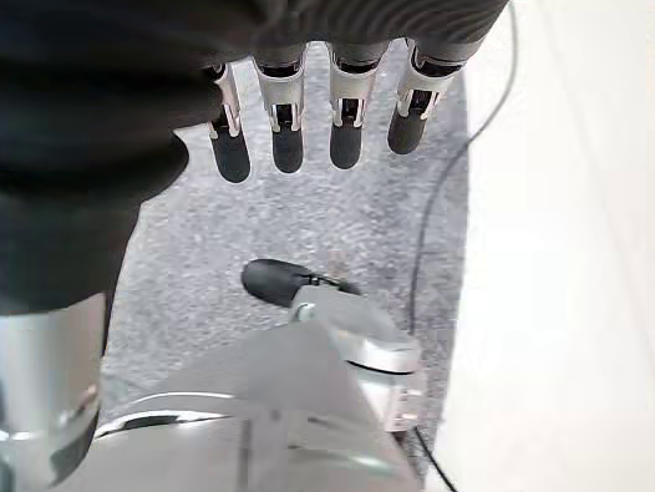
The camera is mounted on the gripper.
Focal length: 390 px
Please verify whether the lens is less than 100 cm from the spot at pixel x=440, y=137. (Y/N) Y
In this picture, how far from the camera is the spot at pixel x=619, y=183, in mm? about 619 mm
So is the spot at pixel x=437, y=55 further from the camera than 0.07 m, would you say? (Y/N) Y
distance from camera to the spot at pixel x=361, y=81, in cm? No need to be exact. about 15 cm
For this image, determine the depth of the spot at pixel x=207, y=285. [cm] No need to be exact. about 61 cm
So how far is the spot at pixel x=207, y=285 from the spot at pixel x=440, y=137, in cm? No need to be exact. about 44 cm
